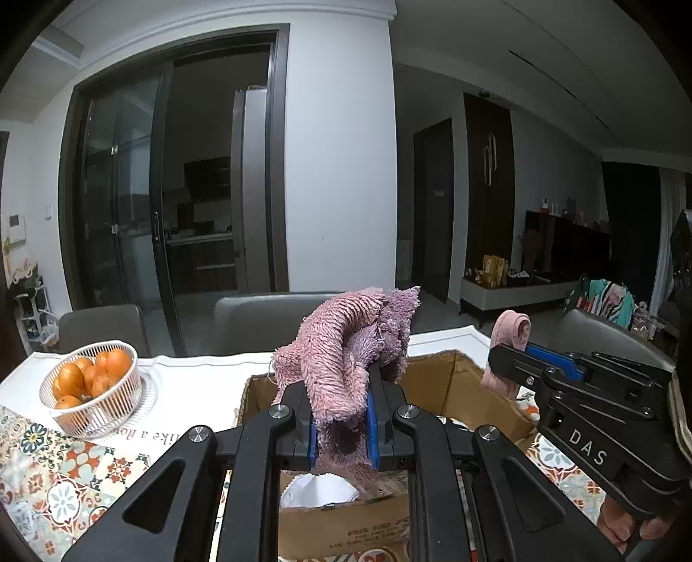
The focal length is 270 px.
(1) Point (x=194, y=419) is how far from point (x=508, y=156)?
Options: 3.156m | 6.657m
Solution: 3.156m
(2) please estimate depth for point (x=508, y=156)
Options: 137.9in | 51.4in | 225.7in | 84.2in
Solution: 84.2in
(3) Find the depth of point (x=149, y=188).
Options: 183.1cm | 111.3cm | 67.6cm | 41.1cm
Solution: 111.3cm
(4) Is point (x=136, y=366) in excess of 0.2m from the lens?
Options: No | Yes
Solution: Yes
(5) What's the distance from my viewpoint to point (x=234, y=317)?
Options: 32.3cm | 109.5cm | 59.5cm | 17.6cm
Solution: 59.5cm
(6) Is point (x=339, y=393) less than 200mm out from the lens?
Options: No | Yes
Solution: Yes
